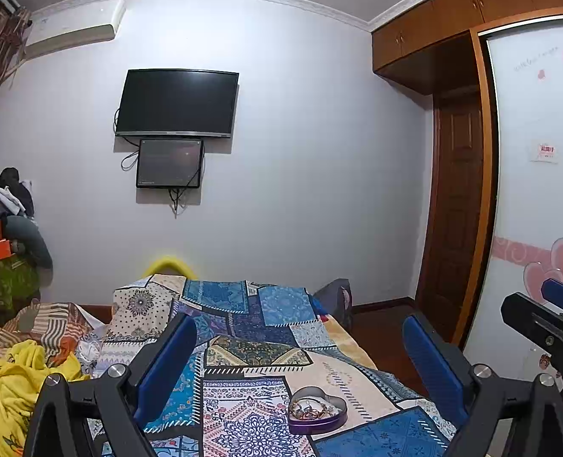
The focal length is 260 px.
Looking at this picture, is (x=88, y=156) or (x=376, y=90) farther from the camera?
(x=376, y=90)

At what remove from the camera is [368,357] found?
0.728 m

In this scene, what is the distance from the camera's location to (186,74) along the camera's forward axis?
1341 millimetres

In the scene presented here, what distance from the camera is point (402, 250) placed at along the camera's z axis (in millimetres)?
2153

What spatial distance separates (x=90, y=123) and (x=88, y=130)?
0.045 metres

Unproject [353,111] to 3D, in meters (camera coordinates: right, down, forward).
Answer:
(0.527, -0.893, 1.798)

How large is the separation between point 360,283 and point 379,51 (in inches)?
77.05

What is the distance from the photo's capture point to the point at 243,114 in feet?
5.136

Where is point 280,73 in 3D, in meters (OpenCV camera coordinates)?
(-0.022, -1.069, 1.587)

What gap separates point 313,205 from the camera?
1.807m

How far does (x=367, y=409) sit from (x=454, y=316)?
1.860m

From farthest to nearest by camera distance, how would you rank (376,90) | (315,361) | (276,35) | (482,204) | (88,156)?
(376,90)
(276,35)
(88,156)
(482,204)
(315,361)

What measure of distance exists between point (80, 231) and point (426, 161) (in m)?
2.794

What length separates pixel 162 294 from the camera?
0.779m

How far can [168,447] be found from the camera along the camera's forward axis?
0.804ft

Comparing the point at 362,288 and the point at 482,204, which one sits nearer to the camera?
the point at 482,204

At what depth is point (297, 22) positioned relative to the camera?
1.547 metres

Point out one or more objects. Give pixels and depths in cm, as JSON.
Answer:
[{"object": "dark television", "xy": [177, 103], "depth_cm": 135.6}, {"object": "smaller screen", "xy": [169, 169], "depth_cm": 140.8}, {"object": "patchwork bedspread", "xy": [257, 441], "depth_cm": 30.7}, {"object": "heart-shaped tin", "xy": [317, 410], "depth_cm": 35.5}]
